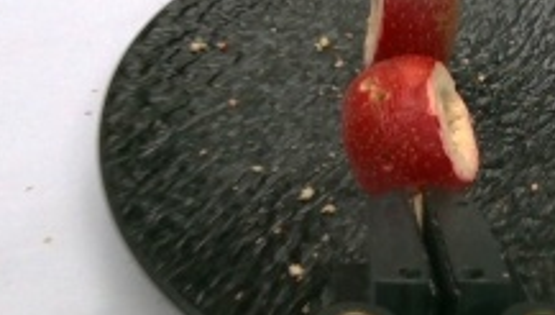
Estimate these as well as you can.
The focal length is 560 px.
Which one is closer up, the surface at (x=211, y=111) or the surface at (x=65, y=298)?
The surface at (x=65, y=298).
Could you estimate how far the black round plate at pixel (x=203, y=177) is from the camera?
192 millimeters.
distance from camera to the surface at (x=264, y=3)?
246 millimeters.
Measure the surface at (x=272, y=275) to the black round plate at pixel (x=203, y=177), straight line.
44 millimeters.
Please identify which of the surface at (x=254, y=129) and the surface at (x=272, y=275) is nearest the camera.
The surface at (x=272, y=275).
Which sits closer to the camera, the surface at (x=343, y=44) or the surface at (x=149, y=144), in this frame?
The surface at (x=149, y=144).
